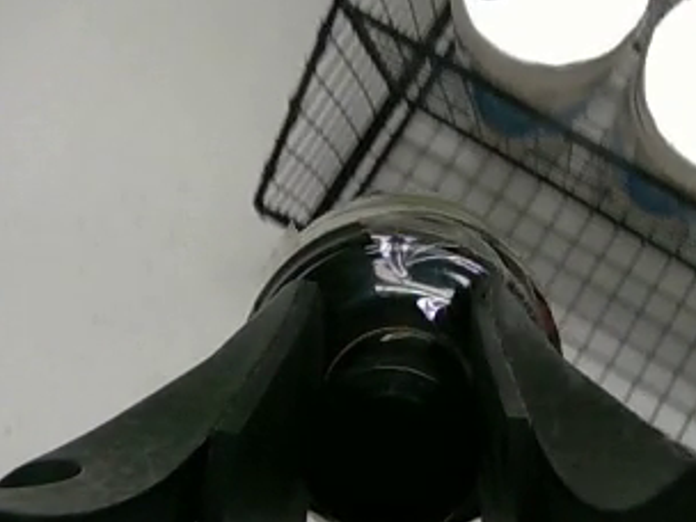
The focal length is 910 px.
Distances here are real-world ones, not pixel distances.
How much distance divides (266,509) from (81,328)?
394 millimetres

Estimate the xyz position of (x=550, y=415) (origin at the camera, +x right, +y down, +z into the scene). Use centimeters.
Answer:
(2.0, 1.5, 8.9)

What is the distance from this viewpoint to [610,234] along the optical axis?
1.356 ft

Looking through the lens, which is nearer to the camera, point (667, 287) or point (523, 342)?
point (523, 342)

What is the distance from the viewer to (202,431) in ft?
0.290

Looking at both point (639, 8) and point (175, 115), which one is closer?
point (639, 8)

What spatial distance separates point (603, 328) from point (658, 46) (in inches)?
7.78

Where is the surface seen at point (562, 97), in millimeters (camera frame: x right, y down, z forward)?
(65, -50, 268)

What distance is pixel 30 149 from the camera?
484 mm

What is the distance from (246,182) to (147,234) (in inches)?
2.23

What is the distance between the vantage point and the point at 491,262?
0.486 ft

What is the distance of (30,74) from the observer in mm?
487

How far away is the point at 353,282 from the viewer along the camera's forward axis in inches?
5.69

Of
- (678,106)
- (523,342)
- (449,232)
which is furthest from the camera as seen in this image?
(678,106)

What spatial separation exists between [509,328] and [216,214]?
1.158ft

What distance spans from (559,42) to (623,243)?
19.0cm

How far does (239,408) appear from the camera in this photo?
0.094 metres

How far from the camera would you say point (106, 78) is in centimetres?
47.8

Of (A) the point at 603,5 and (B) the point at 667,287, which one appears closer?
(A) the point at 603,5

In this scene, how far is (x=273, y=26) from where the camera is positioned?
1.510ft

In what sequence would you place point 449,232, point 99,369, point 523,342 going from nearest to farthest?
point 523,342, point 449,232, point 99,369

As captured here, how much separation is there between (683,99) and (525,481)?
0.193 metres

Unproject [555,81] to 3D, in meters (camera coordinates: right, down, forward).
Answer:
(0.060, -0.052, 0.255)
